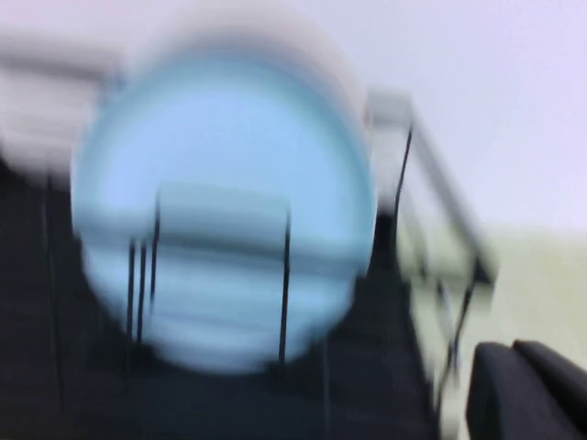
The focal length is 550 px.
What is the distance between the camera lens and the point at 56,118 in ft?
1.82

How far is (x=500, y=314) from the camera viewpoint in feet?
1.48

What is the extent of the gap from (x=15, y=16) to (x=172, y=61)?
29.4 centimetres

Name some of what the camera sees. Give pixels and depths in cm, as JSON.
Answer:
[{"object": "light blue plate", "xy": [220, 212], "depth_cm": 33.7}]

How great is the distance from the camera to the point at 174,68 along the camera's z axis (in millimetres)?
303

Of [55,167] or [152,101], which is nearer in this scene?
[152,101]

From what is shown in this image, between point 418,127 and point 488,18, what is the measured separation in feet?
0.35

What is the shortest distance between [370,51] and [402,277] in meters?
0.20

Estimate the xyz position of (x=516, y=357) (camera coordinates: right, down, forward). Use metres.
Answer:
(0.042, 0.024, 0.105)

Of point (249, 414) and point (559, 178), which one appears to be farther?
point (559, 178)

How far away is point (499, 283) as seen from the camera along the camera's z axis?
493 millimetres

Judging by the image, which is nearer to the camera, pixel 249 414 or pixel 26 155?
pixel 249 414

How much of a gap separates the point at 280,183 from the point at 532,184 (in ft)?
1.05

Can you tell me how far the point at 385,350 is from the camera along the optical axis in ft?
1.21

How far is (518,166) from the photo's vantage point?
1.767ft

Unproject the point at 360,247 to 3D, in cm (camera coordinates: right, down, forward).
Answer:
(4.3, 1.0, 34.8)

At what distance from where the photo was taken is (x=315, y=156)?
0.33m

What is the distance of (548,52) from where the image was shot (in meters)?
0.48
